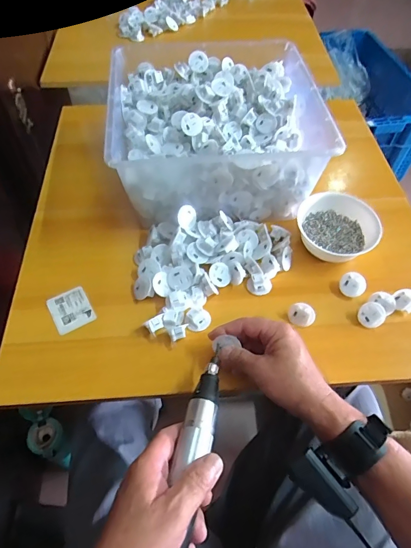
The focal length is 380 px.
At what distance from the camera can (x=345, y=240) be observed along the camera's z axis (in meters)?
0.557

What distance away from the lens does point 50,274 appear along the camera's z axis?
21.30 inches

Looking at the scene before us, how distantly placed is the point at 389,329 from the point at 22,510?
0.679m

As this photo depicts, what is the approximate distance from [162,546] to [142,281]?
30.8 centimetres

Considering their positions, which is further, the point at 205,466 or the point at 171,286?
the point at 171,286

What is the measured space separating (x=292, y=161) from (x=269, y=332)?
0.248m

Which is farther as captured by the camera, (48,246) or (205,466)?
(48,246)

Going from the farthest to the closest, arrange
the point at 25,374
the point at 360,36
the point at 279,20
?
the point at 360,36 → the point at 279,20 → the point at 25,374

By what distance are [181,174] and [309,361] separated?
11.78 inches

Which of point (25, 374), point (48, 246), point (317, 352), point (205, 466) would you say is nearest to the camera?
point (205, 466)

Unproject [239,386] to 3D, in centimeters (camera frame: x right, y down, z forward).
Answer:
(4.2, 13.7, 46.7)

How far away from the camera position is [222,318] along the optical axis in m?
0.499

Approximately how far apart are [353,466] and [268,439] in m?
0.284

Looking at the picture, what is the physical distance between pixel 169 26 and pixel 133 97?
35.0 cm

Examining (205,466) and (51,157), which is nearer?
(205,466)

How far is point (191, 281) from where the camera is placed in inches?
20.07

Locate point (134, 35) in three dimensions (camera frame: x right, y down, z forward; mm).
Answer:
(-150, -502, 808)

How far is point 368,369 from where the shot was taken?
487mm

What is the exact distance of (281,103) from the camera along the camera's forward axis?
0.608 m

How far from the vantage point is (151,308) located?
504 millimetres

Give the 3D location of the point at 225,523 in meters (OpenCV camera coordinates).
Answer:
(0.032, 0.395, 0.608)

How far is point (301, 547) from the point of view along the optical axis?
0.447 meters

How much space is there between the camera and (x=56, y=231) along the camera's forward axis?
1.943ft
